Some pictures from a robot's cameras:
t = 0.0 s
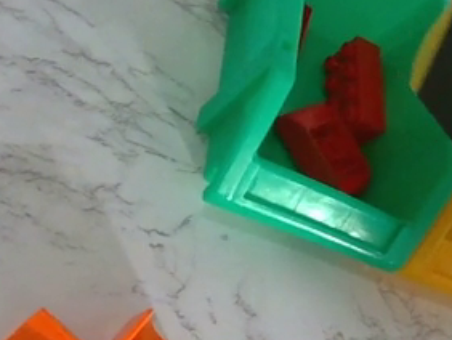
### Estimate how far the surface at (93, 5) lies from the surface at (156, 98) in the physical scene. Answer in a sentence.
Going straight from the surface at (156, 98) to the surface at (93, 5) covers 5.8 cm.

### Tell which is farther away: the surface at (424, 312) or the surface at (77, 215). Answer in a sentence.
Between the surface at (77, 215) and the surface at (424, 312), the one that lies farther from the camera is the surface at (424, 312).

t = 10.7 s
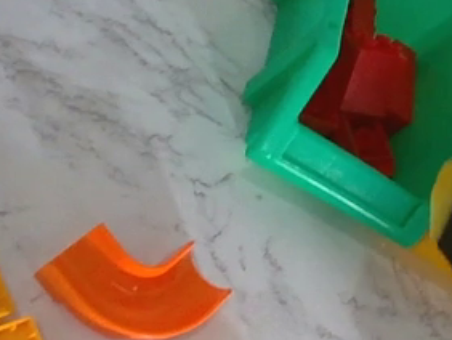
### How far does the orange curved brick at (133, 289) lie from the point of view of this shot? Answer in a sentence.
In this image, the depth of the orange curved brick at (133, 289) is roughly 27.4 cm.

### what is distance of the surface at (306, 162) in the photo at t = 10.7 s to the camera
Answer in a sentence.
The distance from the camera to the surface at (306, 162) in the photo at t = 10.7 s is 33.2 cm.

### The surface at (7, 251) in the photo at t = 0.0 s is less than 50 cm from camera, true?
yes

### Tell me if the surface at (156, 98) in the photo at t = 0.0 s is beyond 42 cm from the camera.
no

